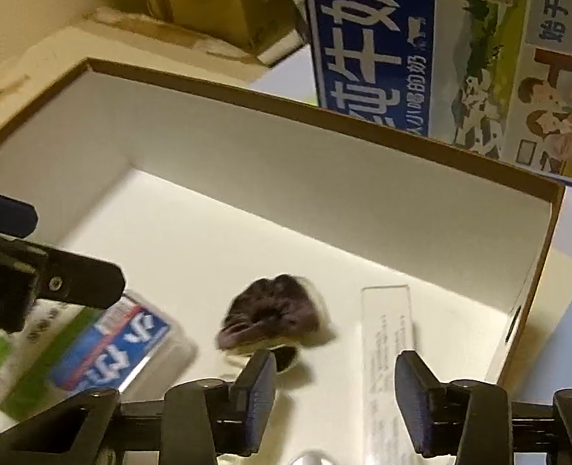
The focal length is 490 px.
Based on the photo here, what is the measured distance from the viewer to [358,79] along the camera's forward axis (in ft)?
1.173

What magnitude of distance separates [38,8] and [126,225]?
4.551 ft

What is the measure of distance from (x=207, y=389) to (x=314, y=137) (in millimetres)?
195

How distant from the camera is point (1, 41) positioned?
52.12 inches

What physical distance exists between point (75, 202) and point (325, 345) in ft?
0.785

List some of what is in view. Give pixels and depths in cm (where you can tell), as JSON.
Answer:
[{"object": "long white carton", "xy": [389, 368]}, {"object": "green-and-white packet", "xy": [6, 355], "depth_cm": 28.5}, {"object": "big blue milk case", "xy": [508, 51], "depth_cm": 28.6}, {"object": "brown-rimmed white box", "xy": [330, 117], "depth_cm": 25.4}, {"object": "dark velvet scrunchie", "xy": [274, 312], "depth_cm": 27.8}, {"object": "blue-and-white tissue pack", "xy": [118, 348], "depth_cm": 27.8}]

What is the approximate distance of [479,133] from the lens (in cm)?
34.8

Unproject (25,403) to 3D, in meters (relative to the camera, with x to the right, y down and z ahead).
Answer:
(-0.166, 0.104, 0.267)

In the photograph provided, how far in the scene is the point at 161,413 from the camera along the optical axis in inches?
3.50

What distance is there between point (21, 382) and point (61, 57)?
50.85 inches

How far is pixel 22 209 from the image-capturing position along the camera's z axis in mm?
236

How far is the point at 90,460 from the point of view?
0.066 m

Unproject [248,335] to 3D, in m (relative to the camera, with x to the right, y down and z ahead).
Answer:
(-0.021, 0.055, 0.263)

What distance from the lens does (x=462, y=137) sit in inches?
14.07

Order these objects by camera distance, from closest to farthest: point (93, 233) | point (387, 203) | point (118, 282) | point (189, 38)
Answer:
1. point (118, 282)
2. point (387, 203)
3. point (93, 233)
4. point (189, 38)

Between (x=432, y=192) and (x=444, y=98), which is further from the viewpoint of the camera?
(x=444, y=98)

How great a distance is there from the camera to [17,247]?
14.3 cm

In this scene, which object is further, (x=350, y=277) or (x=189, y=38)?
(x=189, y=38)
